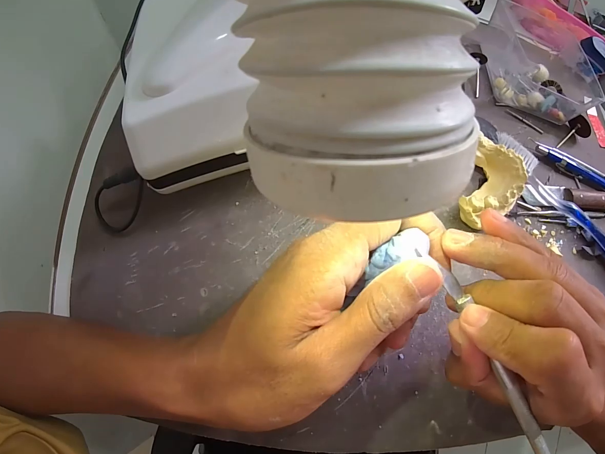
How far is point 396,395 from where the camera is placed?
162 mm

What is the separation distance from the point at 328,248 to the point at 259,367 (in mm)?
50

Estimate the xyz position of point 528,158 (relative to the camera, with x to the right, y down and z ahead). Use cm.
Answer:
(16.6, -5.6, 18.8)

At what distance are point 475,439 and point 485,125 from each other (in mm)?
234

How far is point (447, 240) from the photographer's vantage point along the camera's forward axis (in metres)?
0.119

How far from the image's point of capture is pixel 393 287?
109mm

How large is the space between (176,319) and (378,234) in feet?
0.432

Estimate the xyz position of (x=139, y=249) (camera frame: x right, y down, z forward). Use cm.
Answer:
(-10.9, 1.2, 18.9)

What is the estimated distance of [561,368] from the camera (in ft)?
0.208

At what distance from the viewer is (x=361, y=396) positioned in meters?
0.163

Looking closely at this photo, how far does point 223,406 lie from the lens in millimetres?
105

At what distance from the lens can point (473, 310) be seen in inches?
4.05

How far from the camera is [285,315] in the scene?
0.106 m

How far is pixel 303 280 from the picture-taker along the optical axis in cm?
11.0

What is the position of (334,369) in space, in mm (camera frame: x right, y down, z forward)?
(10, 48, 100)
